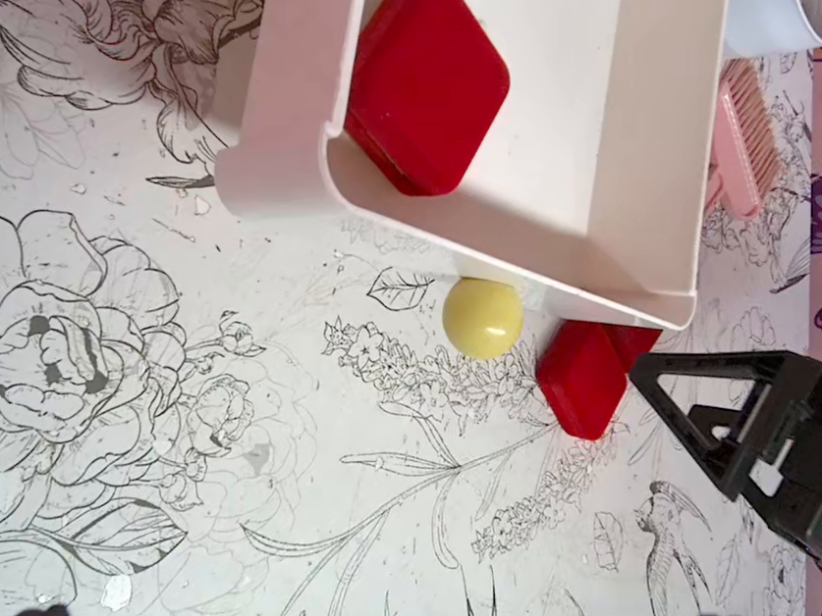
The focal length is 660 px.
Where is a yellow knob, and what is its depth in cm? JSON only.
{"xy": [479, 307], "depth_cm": 23.1}
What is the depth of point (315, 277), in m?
0.31
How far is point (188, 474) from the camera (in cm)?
27.1
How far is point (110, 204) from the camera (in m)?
0.25
